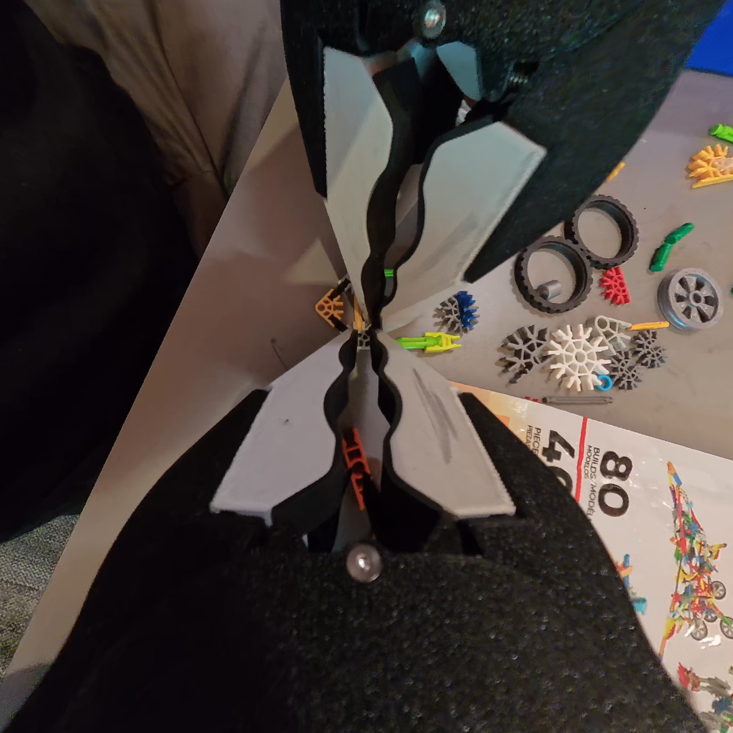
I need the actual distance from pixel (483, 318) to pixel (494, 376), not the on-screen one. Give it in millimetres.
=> Approximately 33 mm
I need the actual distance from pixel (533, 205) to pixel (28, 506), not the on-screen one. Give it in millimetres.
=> Approximately 303 mm
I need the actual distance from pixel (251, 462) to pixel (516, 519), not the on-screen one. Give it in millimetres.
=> Approximately 59 mm
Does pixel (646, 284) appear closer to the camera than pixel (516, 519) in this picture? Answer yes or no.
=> No
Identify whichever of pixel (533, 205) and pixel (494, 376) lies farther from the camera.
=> Pixel (494, 376)
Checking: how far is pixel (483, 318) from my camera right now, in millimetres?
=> Approximately 173 mm
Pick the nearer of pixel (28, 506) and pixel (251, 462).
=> Pixel (251, 462)
